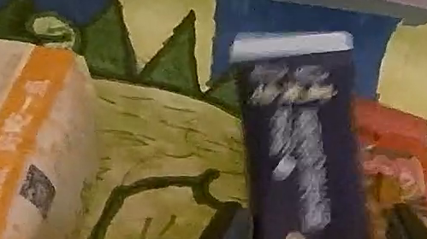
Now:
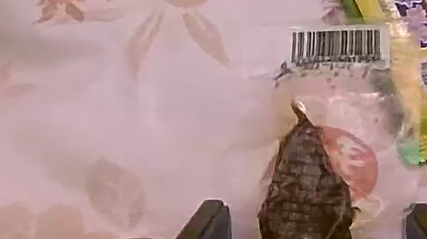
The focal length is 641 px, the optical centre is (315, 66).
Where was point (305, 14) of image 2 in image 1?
out of view
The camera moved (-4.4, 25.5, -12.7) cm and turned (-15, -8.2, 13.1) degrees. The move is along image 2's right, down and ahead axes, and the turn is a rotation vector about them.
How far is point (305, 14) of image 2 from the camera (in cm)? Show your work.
Match in image 1: out of view, so can't triangulate
Depth ≈ 24.2 cm
